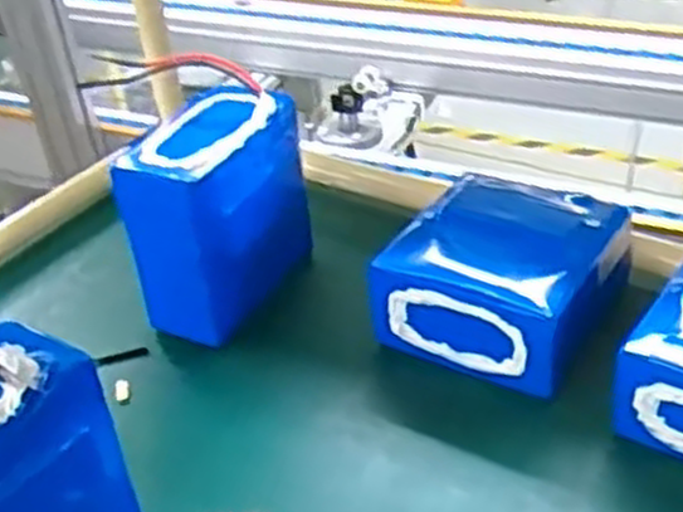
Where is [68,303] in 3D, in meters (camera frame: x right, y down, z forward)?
(-0.235, 0.041, 0.857)

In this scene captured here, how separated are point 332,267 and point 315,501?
0.827 feet

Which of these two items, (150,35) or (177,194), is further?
(150,35)

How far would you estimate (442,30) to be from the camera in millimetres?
1706

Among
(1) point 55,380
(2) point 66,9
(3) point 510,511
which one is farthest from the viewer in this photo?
(2) point 66,9

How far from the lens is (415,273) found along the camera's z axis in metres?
0.691

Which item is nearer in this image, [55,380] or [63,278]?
[55,380]

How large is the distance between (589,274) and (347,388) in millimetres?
190

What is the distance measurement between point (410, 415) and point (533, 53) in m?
1.154

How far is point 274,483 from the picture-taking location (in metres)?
0.639

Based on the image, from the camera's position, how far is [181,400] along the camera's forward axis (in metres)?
0.722

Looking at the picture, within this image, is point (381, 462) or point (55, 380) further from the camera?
point (381, 462)

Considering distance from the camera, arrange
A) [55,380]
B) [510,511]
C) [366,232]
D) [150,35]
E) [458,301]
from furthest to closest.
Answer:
[150,35] → [366,232] → [458,301] → [510,511] → [55,380]

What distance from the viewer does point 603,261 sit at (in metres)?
0.679

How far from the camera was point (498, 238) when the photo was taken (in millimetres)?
715

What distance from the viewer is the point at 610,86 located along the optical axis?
1644 mm

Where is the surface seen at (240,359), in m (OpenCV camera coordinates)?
(-0.077, 0.079, 0.752)

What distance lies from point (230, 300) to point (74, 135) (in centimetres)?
72.0

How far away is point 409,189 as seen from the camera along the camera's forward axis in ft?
3.222

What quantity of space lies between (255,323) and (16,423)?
30.2 centimetres

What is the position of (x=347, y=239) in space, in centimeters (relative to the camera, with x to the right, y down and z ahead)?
(0.5, -1.4, 84.0)

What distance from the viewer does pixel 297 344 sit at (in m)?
0.769

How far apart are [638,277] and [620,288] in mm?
32
